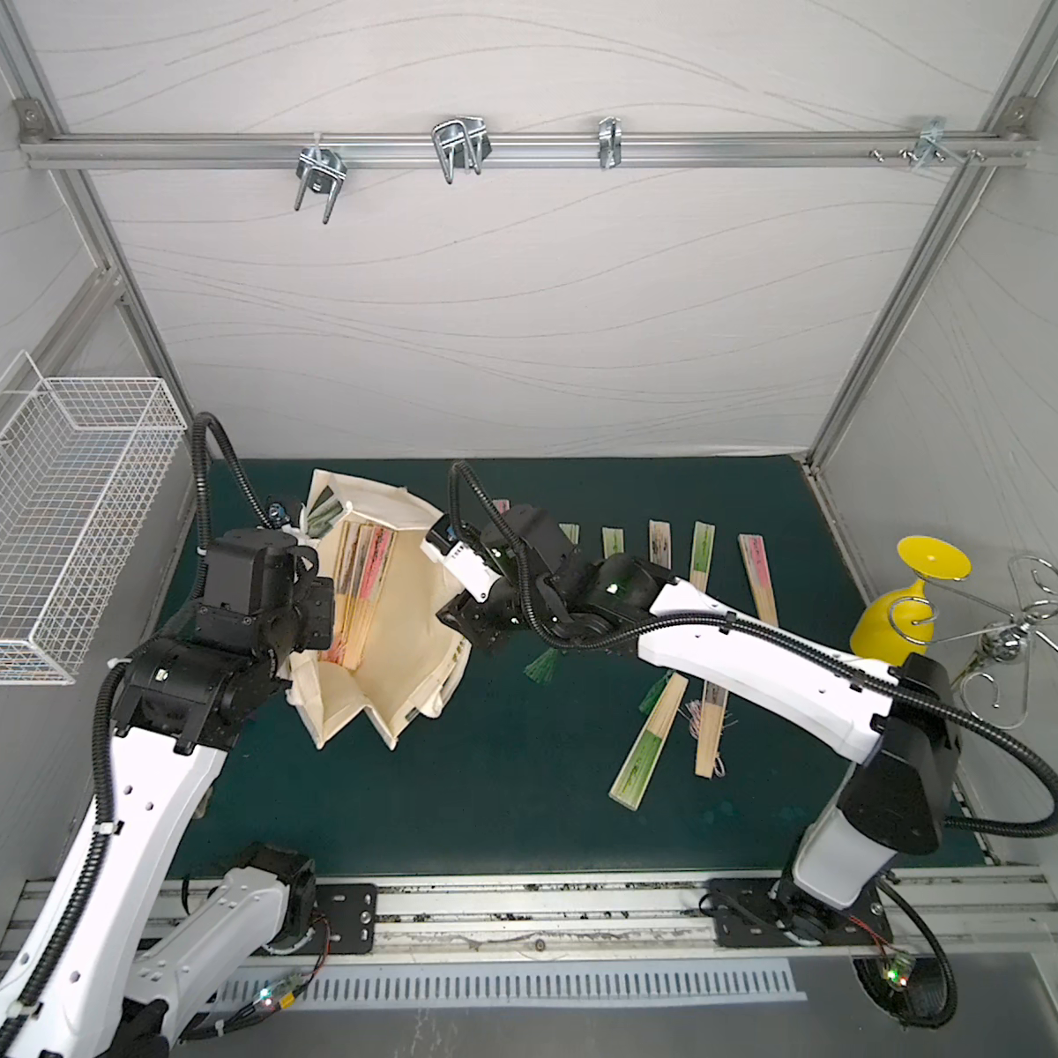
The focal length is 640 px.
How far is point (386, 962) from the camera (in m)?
0.734
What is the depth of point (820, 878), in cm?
62.1
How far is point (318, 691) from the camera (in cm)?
70.7
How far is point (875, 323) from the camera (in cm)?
105.8
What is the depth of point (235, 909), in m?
0.582
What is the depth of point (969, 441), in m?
0.897
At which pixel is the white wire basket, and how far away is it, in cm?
(87, 464), 79.2 cm
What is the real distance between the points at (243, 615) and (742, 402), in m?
1.001
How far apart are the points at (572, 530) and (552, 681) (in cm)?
28.3
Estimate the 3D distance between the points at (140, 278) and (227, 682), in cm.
79.3
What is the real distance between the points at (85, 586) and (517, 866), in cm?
58.4
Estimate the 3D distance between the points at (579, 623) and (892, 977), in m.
0.613
